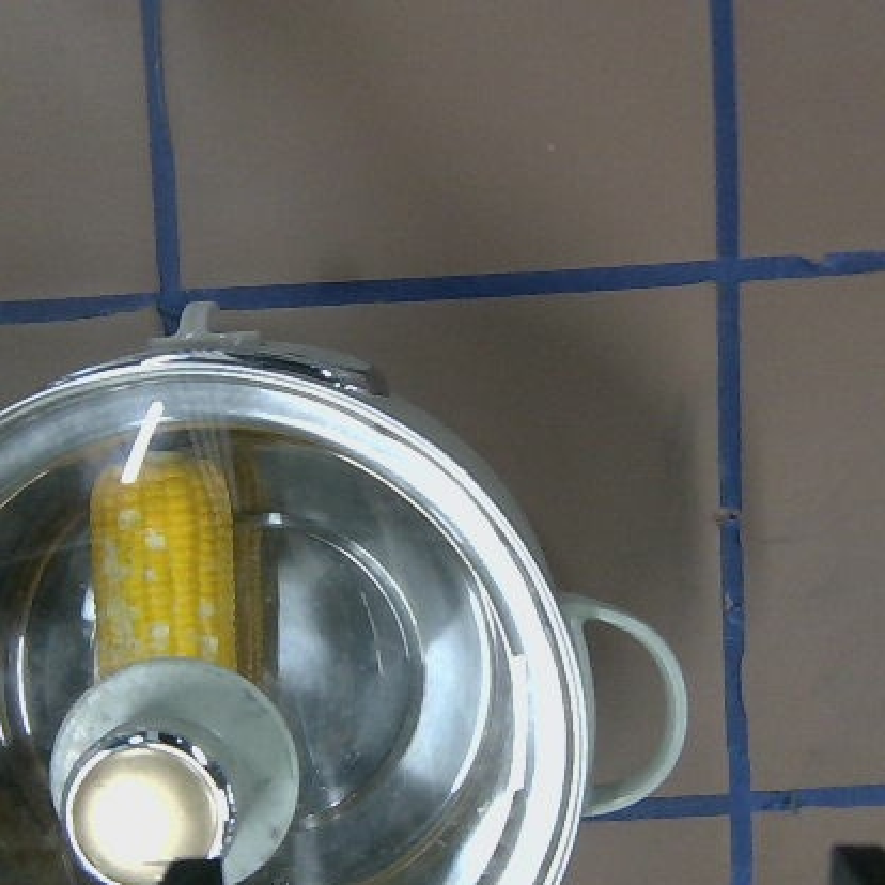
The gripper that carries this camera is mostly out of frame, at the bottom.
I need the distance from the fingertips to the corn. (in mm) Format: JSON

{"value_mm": 222}

